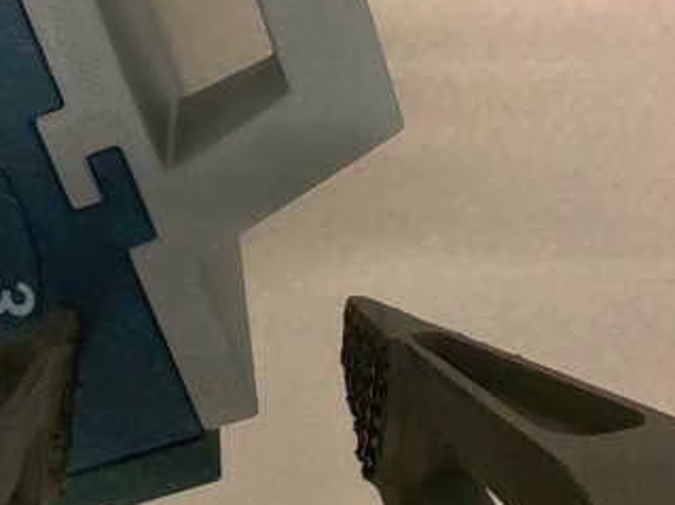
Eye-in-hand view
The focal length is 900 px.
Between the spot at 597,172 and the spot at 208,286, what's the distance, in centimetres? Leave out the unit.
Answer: 13.3
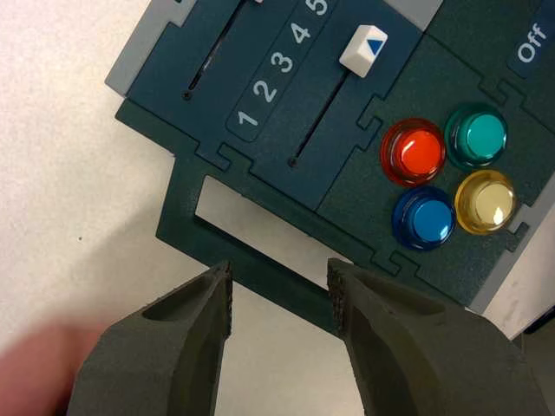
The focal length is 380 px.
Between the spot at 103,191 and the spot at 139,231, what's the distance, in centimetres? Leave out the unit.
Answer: 3.5
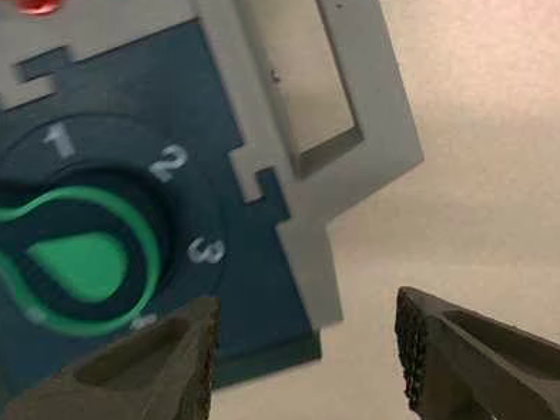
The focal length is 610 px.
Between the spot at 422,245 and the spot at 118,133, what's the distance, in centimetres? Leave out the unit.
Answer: 15.3
